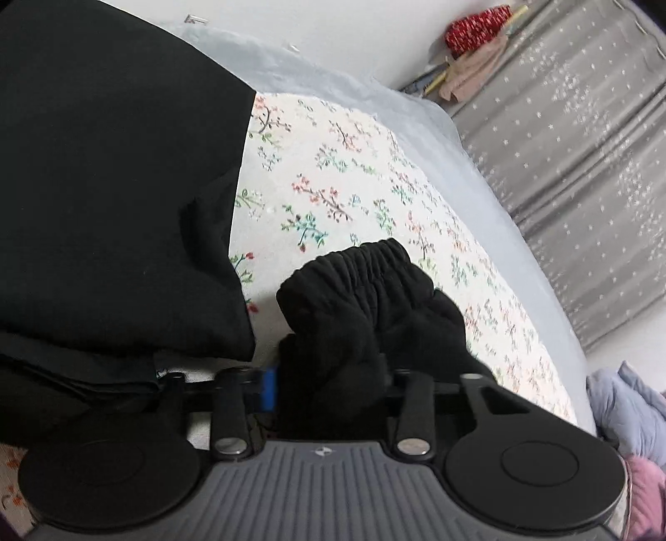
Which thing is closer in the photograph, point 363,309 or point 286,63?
point 363,309

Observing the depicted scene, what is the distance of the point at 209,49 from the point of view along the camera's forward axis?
266mm

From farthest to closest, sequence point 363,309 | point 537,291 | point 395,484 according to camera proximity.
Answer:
point 537,291
point 363,309
point 395,484

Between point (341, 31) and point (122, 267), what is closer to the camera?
point (122, 267)

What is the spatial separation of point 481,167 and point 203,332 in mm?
2200

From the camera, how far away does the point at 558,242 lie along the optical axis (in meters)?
1.670

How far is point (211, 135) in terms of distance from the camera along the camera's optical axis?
157 millimetres

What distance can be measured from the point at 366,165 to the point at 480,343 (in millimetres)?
241

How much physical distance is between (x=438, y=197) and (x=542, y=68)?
1978 mm

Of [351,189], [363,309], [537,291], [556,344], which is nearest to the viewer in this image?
[363,309]

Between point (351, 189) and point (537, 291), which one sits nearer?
point (351, 189)

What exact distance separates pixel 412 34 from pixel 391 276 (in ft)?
6.444

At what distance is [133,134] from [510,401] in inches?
6.97

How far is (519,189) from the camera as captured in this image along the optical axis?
171.5 cm

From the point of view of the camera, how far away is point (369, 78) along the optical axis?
159.0 cm

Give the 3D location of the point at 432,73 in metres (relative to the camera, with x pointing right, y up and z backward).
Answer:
(0.745, 1.459, -1.680)

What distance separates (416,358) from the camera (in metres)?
0.158

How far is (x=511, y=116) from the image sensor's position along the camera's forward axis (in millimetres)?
1570

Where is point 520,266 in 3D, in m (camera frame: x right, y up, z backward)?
(0.526, 0.053, -0.715)

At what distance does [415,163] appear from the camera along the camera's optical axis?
1.708 ft

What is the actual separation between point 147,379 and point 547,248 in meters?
2.303

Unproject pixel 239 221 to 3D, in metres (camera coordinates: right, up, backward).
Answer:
(-0.053, 0.041, -0.189)

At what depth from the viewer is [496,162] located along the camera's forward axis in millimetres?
1745
